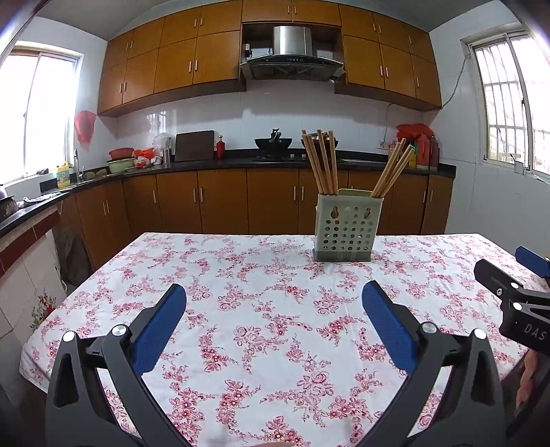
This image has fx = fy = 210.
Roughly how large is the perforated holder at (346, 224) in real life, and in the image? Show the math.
Real size ≈ 15.5 cm
Edge pixels: (345, 261), (351, 189)
Apparent size = √((351 − 345)² + (261 − 189)²) = 72 px
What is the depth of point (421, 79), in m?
1.341
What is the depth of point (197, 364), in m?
0.193
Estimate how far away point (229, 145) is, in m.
1.961
